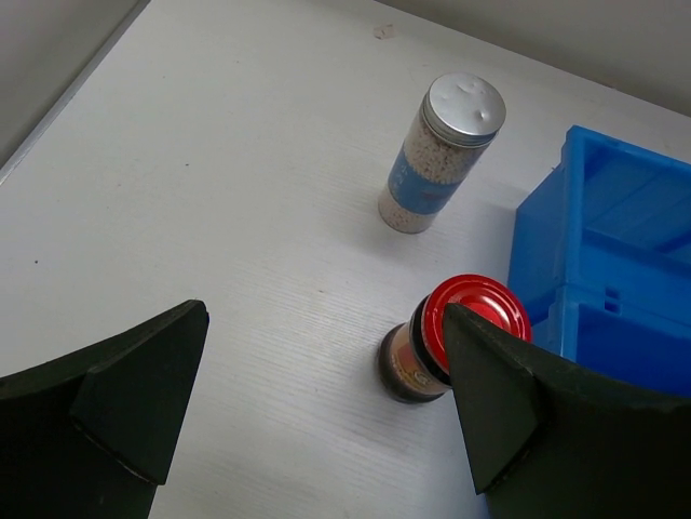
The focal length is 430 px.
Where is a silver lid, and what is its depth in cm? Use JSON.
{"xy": [464, 108], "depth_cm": 29.2}
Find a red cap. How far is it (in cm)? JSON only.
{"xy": [481, 294], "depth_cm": 25.2}
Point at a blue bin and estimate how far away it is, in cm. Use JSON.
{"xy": [600, 270], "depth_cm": 43.2}
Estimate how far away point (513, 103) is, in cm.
51.1
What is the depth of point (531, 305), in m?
0.351
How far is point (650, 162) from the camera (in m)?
0.354
